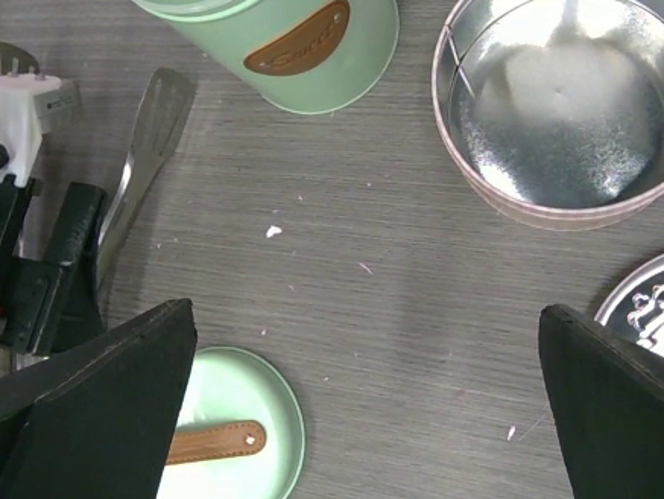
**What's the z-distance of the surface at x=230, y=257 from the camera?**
~38.9cm

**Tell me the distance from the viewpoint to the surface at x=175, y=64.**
~41.4cm

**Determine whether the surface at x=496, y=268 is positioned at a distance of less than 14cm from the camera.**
no

